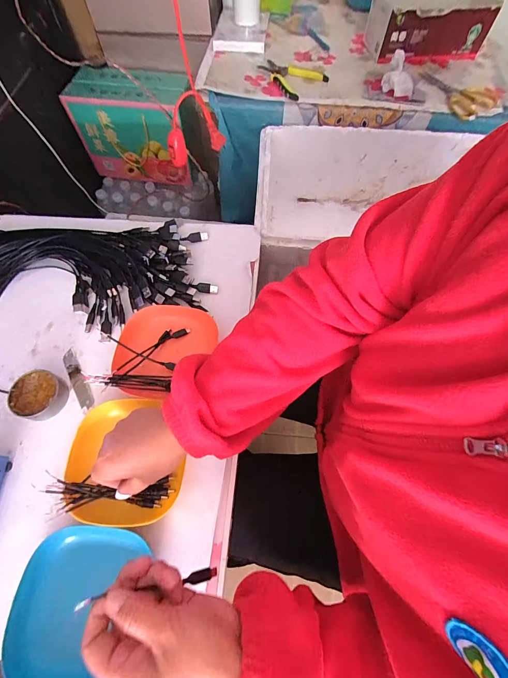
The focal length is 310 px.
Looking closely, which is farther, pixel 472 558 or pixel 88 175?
pixel 88 175

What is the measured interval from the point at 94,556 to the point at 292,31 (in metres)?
1.173

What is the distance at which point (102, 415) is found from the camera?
400mm

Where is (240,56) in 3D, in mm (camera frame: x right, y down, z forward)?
(-33, -677, 738)

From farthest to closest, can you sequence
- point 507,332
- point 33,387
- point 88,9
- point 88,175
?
point 88,175 > point 88,9 > point 33,387 > point 507,332

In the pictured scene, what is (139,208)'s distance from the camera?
979 millimetres

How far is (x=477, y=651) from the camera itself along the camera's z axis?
0.173m

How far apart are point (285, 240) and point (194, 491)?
429mm

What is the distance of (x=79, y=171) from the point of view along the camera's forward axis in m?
0.922

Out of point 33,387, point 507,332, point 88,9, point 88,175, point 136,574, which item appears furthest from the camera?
point 88,175

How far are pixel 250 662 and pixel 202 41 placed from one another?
1.129m

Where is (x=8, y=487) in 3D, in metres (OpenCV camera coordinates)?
(-0.304, 0.184, 0.381)

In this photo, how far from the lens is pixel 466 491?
0.187 m

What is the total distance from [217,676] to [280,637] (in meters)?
0.048

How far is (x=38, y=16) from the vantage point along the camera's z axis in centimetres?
70.4

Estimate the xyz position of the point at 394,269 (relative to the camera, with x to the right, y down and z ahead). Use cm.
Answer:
(11.9, -5.8, 25.9)

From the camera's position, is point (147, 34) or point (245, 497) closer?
point (245, 497)

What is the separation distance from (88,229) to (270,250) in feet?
1.059

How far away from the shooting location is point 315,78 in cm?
71.9

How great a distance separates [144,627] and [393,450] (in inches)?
8.96

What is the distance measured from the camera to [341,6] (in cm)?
85.3

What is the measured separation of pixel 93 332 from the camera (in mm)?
470

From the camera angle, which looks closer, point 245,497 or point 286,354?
point 286,354
